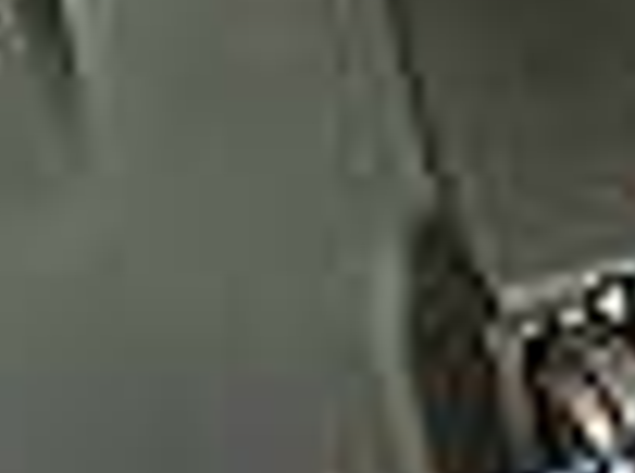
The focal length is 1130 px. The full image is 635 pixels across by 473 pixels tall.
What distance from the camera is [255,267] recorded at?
1.414 feet

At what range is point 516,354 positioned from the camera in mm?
409

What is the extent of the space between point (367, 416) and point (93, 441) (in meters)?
0.097

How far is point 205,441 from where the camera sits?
421 millimetres

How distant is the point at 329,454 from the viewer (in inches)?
16.55

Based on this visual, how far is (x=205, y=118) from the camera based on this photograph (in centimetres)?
43.6

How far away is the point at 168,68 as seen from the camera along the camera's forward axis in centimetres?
43.6

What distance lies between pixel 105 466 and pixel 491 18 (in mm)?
240

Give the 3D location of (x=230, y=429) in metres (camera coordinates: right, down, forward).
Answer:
(-0.030, 0.069, 0.422)

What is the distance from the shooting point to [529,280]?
0.460 m

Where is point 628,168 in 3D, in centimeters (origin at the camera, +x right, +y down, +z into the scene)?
(13.4, -2.9, 47.4)

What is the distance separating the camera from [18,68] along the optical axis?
0.427 m

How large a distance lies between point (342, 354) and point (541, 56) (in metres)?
0.161

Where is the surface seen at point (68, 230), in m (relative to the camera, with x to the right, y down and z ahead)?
(-0.089, -0.003, 0.428)

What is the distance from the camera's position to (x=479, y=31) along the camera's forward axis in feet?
1.586
